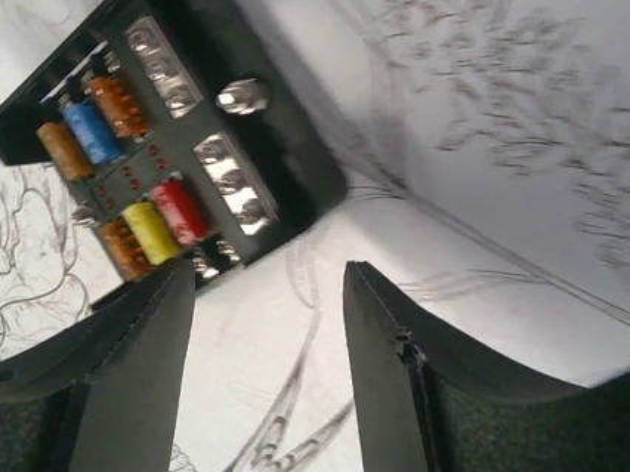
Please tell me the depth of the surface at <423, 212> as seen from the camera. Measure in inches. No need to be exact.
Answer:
The estimated depth of the surface at <423, 212> from the camera is 7 inches.
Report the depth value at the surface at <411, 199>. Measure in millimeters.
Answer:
Along the camera's viewing axis, the surface at <411, 199> is 176 millimeters out.
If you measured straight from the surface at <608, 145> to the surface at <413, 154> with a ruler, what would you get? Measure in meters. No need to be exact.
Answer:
The distance of the surface at <608, 145> from the surface at <413, 154> is about 0.05 meters.
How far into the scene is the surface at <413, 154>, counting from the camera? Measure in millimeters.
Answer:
Looking through the camera, the surface at <413, 154> is about 173 millimeters away.
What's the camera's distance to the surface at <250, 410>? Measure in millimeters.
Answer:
From the viewpoint of this photo, the surface at <250, 410> is 216 millimeters away.
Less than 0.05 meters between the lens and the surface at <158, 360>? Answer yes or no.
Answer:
no
